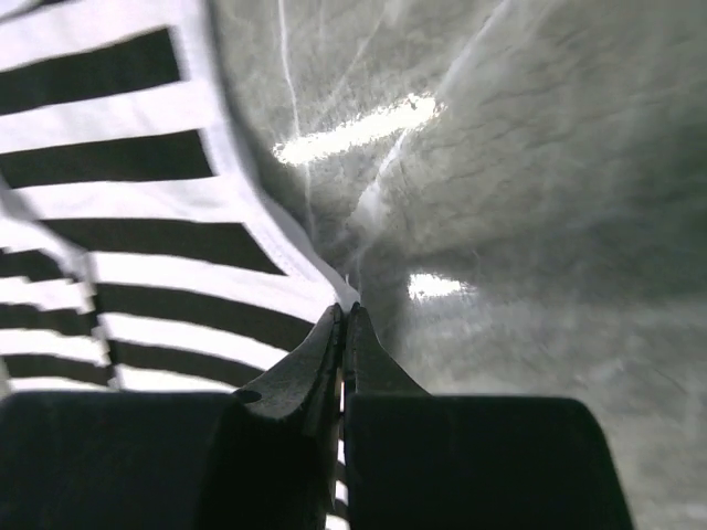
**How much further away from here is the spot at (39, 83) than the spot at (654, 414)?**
0.044 metres

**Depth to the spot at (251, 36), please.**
0.158 metres

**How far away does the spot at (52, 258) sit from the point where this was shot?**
0.240 metres

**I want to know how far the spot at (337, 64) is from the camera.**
0.151 metres

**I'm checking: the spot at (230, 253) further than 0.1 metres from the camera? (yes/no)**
yes

